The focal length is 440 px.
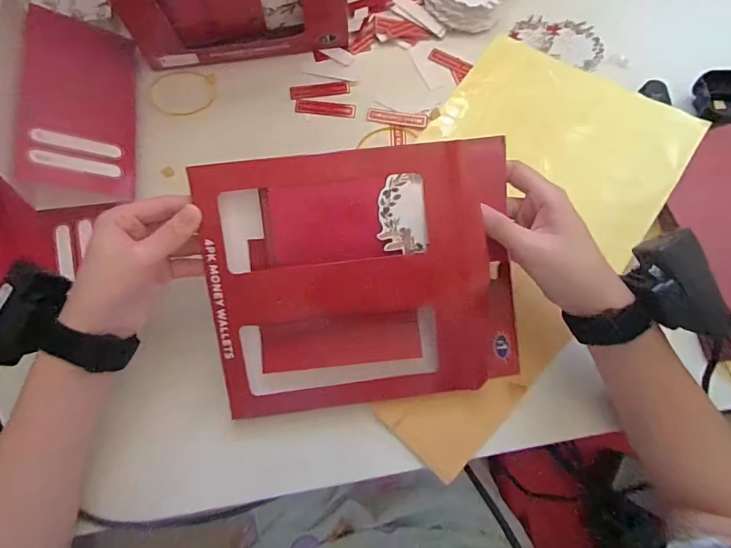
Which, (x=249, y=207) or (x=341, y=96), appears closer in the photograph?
(x=249, y=207)

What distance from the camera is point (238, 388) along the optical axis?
337 mm

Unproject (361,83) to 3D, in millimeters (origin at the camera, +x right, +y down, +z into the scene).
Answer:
(-4, -195, 448)

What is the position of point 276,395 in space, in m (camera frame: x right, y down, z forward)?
(-0.070, 0.096, 0.346)

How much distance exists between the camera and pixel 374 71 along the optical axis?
45.0cm

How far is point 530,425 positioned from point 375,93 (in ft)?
1.132

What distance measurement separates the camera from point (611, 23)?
1.781 feet

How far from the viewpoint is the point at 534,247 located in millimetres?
304

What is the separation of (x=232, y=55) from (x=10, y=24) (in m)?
0.179

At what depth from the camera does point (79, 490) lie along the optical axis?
31.3 cm

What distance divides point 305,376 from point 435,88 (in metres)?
0.310

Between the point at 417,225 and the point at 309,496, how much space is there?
32.8cm

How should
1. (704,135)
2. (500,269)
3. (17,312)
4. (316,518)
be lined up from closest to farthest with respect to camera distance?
(17,312) → (500,269) → (704,135) → (316,518)

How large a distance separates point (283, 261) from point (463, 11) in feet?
1.073

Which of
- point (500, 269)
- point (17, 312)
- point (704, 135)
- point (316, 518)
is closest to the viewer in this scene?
point (17, 312)

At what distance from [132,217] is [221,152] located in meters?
0.137

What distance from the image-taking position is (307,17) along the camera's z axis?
411mm

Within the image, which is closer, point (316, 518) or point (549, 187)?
point (549, 187)

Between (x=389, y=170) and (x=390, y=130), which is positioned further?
(x=390, y=130)

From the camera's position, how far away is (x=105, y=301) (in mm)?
301

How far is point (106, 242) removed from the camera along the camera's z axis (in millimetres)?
299

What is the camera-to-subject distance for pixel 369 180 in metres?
0.334

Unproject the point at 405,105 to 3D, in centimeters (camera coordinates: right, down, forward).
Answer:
(4.0, -16.9, 44.0)
